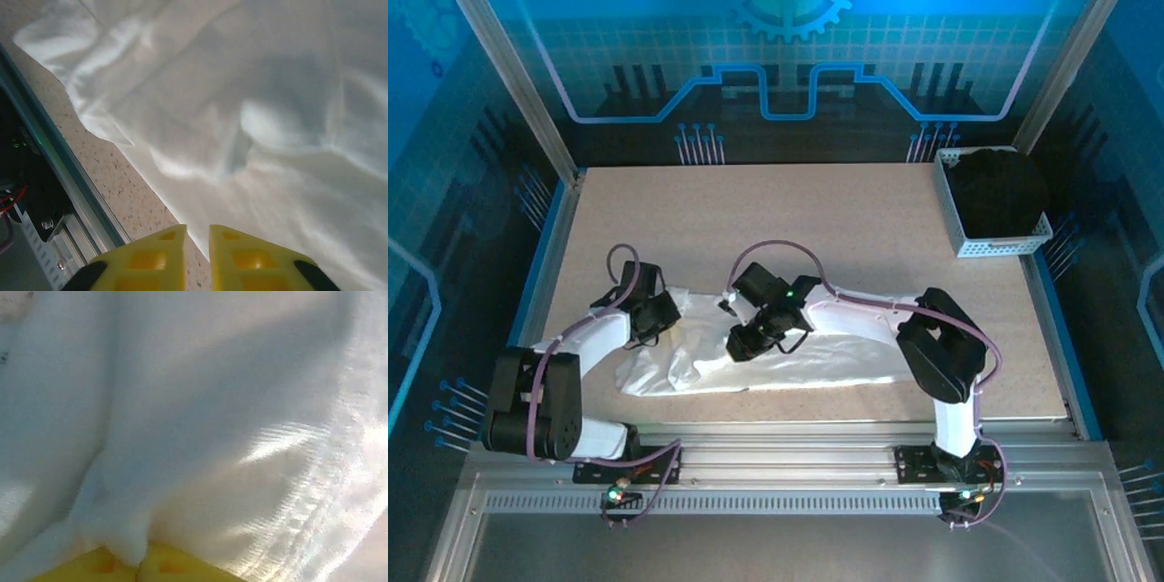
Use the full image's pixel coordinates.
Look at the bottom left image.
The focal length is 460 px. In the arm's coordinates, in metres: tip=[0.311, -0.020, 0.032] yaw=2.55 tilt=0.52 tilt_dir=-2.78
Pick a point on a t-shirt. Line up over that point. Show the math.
T-shirt: at (226, 376)
Spot straight below the gripper: (110, 535)
Gap right in the image ≈ 0.018 m
Gap up in the image ≈ 0.038 m
Image right, in the arm's axes = (cos(yaw), sin(yaw)) = (cos(2.55), sin(2.55)) = (-0.830, 0.558)
Image up, in the arm's axes = (-sin(yaw), cos(yaw)) = (-0.558, -0.830)
Move = gap right × image right + gap up × image up = 0.018 × (-0.830, 0.558) + 0.038 × (-0.558, -0.830) = (-0.036, -0.021) m
Goal = tip + move = (0.311, -0.020) + (-0.036, -0.021) = (0.275, -0.041) m
Distance to move = √((-0.036)² + (-0.021)²) = 0.042 m
Lined up before the move (within 0.02 m)? 0.042 ≥ 0.02, so no
